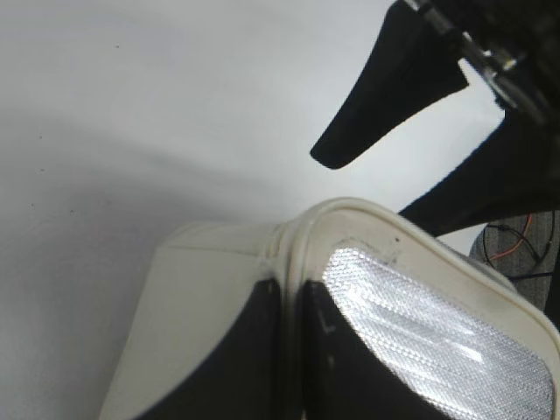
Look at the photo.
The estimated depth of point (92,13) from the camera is 0.29 metres.
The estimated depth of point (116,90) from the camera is 0.28 metres.
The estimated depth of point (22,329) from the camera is 0.24 metres.
